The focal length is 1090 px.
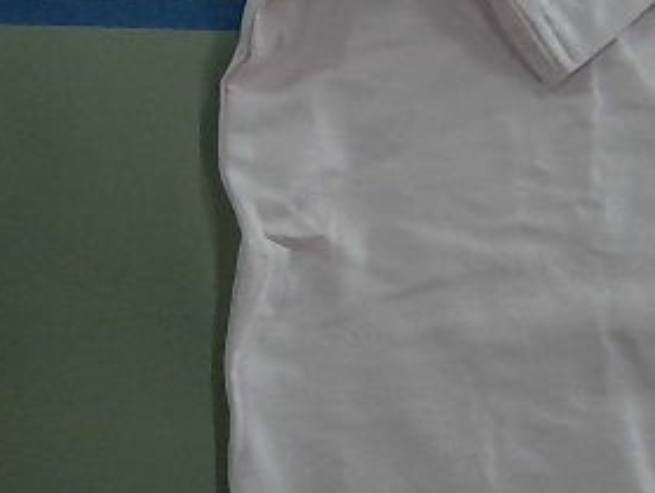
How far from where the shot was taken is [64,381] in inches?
10.86

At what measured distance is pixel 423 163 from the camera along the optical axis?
11.37 inches

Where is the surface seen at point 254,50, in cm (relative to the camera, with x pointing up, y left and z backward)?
(5.2, 2.0, -28.9)

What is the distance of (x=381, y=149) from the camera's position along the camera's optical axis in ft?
0.945

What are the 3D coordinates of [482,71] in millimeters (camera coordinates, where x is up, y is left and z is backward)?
(48, -42, -295)

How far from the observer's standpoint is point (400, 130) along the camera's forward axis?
28.9 centimetres

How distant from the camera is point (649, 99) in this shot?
0.298m

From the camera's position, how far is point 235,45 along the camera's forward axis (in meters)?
0.290

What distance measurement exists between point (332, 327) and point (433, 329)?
2.6 cm

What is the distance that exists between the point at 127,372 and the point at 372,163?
0.268ft

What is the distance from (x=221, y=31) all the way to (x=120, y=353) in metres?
0.088

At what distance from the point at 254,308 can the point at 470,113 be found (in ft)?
0.255

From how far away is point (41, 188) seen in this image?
28.1 centimetres

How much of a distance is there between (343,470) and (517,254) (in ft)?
0.233

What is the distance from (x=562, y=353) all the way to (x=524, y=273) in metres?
0.022

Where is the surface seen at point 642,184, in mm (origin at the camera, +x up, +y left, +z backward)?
(17, -85, -295)

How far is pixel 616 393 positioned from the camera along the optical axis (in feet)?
0.945

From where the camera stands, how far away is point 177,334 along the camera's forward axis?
0.280 metres
